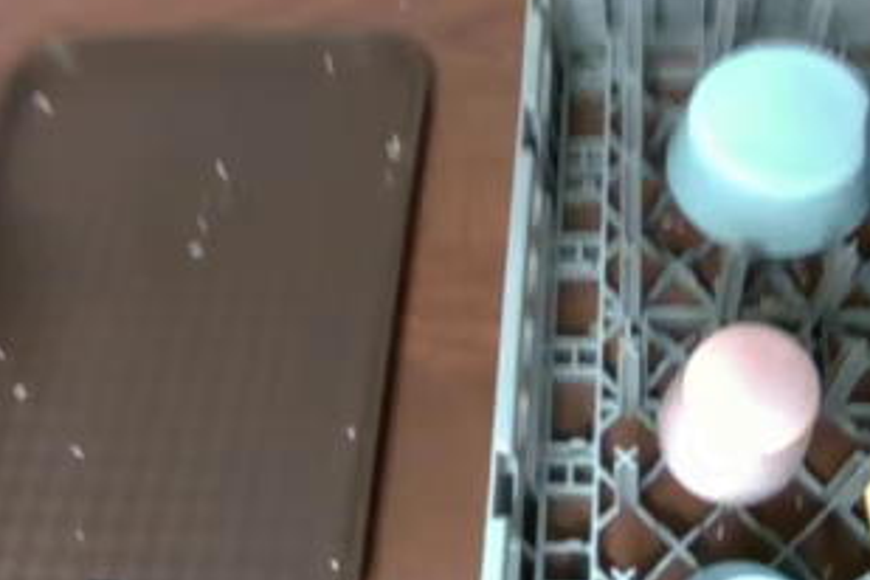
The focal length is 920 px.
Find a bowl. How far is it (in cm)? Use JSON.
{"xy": [764, 147], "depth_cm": 46.4}
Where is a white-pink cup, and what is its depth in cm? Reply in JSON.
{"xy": [739, 406], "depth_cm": 37.8}
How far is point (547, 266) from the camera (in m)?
0.506
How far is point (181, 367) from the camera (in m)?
0.538
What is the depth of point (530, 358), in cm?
46.0
